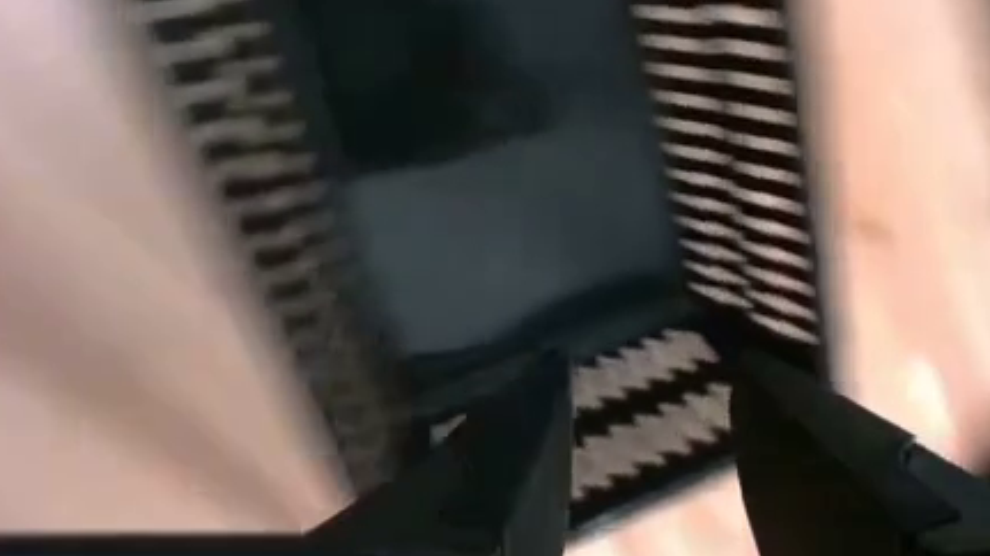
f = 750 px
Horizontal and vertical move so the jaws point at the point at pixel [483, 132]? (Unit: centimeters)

Move 3.7 centimeters left and 1.9 centimeters up to align with the point at pixel [483, 132].

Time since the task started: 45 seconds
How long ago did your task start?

45 seconds ago

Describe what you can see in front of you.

I see a dark item with a blue-grey middle and a black-and-beige striped pattern along its sides. It is on a pale, pinkish surface, and dark gripper fingers reach in from the bottom of the view.

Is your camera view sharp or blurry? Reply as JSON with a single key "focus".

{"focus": "blurry"}

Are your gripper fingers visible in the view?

Yes, my dark gripper fingers are visible.

